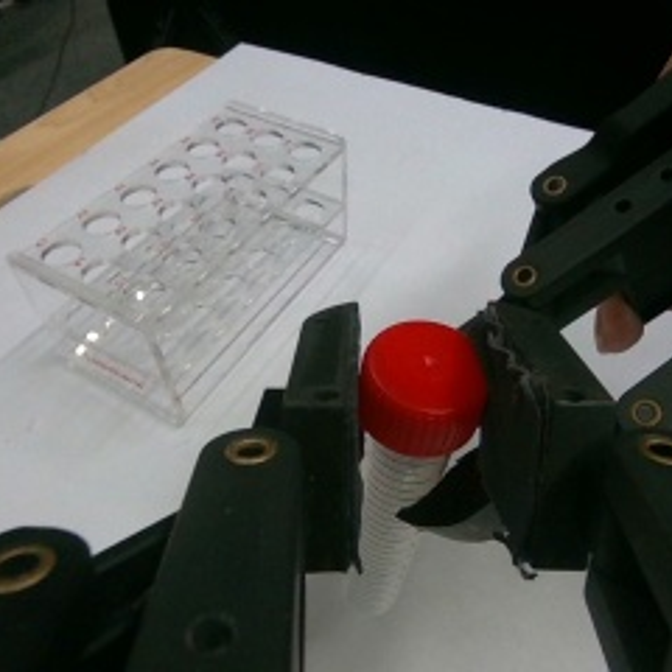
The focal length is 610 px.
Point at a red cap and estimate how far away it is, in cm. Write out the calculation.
Position in the image: (424, 385)
Opposite edges: (424, 323), (424, 455)
Span in the image = 455 - 323 = 132 px
True span ~ 2.1 cm
Distance = focal length * true span / span in the image = 610 * 2.1 / 132 = 9.7 cm
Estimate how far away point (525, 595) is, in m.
0.24
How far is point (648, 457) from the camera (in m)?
0.07
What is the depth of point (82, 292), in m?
0.24
